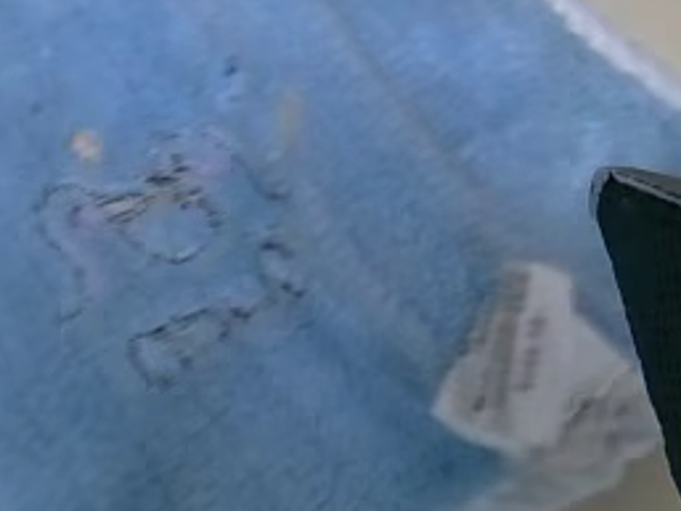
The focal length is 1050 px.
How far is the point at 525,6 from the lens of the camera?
22.0 centimetres

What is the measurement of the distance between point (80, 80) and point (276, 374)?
74mm

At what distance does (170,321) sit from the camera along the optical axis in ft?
0.568

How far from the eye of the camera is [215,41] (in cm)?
20.9

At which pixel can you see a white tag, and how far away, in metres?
[523, 361], 0.172 metres

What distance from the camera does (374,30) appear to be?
0.214 m

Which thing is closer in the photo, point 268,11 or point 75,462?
point 75,462

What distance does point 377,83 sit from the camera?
0.205 m

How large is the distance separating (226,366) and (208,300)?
0.013 meters

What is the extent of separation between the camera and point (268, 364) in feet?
0.559

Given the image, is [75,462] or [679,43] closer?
[75,462]

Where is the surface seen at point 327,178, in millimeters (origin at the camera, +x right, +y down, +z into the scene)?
(-3, -14, 191)

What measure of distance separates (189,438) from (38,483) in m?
0.024

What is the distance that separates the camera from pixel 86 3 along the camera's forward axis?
0.213 metres

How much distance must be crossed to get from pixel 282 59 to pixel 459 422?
0.266 ft

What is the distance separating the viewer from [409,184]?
192 millimetres

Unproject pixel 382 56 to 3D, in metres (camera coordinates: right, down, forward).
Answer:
(0.008, -0.039, 0.209)
